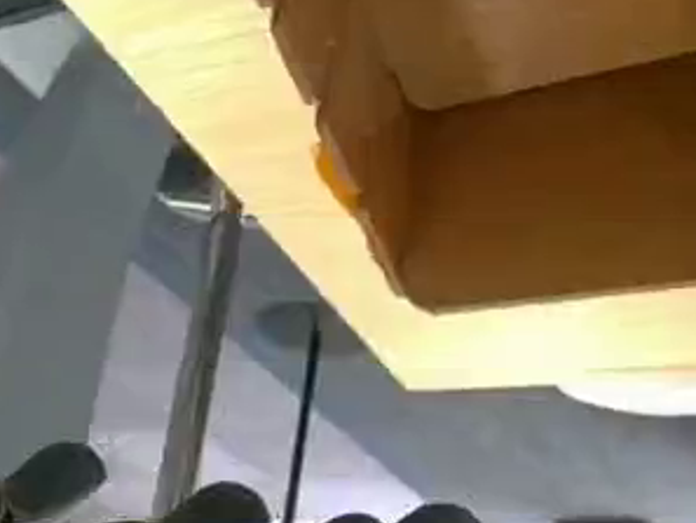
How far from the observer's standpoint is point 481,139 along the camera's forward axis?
278 millimetres

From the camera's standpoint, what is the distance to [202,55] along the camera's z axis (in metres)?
0.40

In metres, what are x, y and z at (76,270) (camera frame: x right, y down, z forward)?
(-0.390, 0.013, 1.414)

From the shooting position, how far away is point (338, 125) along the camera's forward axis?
9.76 inches

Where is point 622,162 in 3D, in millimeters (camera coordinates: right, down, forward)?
(64, -23, 257)

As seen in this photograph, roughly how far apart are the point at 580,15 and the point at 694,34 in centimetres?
2.7

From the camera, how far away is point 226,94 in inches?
16.59

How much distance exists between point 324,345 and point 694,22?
2.44 metres

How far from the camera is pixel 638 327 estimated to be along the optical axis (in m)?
0.56

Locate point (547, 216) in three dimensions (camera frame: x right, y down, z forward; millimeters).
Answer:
(47, -11, 258)

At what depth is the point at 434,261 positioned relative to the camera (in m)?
0.27

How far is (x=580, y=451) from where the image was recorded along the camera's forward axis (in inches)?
125.72

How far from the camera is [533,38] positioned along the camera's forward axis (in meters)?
0.27

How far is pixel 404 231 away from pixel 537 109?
46 mm

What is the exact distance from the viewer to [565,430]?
3.04 meters
